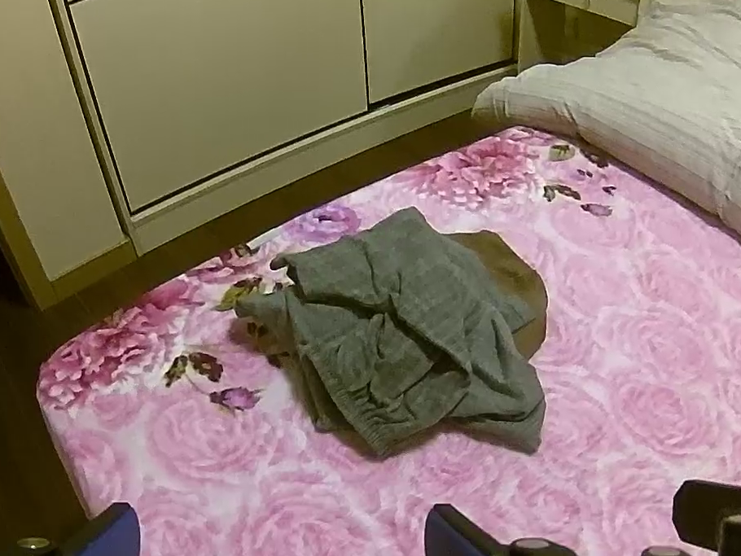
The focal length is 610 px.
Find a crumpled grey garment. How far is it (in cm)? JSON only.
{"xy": [415, 353], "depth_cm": 56.9}
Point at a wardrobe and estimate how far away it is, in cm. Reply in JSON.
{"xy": [230, 36], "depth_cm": 144.9}
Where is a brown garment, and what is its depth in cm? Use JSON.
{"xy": [513, 280], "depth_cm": 69.5}
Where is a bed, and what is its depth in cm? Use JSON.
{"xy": [700, 435], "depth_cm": 55.1}
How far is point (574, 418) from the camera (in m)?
0.585
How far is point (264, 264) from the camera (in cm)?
78.1
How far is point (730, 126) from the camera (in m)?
0.727
